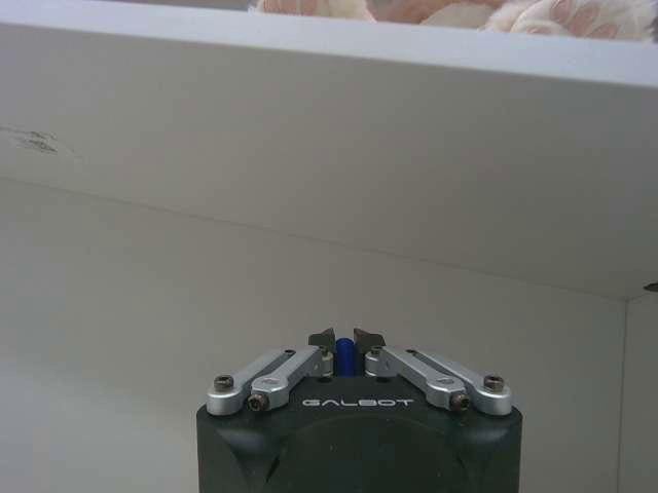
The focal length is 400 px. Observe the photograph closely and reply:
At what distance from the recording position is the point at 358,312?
317mm

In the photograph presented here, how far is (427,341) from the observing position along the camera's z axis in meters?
0.304

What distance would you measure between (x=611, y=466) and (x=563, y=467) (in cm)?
2.9

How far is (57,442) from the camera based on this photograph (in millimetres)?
315

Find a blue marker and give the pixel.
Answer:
(344, 354)

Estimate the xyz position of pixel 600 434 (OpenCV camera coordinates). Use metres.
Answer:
(0.186, 0.125, 0.268)

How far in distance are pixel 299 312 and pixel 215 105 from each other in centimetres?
17.9

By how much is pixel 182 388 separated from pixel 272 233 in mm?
143

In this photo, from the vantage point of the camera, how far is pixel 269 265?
33.4 cm

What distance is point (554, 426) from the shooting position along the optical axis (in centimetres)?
27.4

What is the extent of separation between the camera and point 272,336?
0.317m

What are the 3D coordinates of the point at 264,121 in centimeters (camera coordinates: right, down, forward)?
(-2.8, -6.1, 19.0)

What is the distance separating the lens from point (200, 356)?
317mm

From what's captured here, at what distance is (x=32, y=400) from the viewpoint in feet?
1.063
